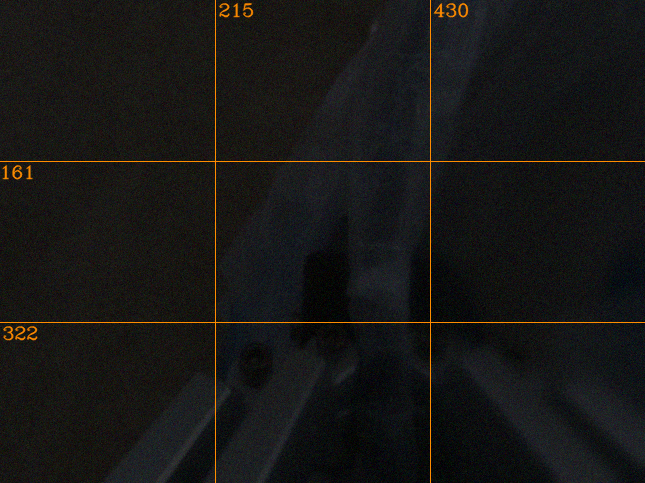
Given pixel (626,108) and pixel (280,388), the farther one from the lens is pixel (626,108).
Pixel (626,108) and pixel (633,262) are 6.3 cm apart.
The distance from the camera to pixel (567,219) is 21.5 cm.
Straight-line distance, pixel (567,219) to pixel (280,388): 20.2 cm.
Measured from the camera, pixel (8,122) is 45.3 cm away.
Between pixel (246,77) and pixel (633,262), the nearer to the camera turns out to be pixel (633,262).
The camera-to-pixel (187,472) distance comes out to 7.0 cm.
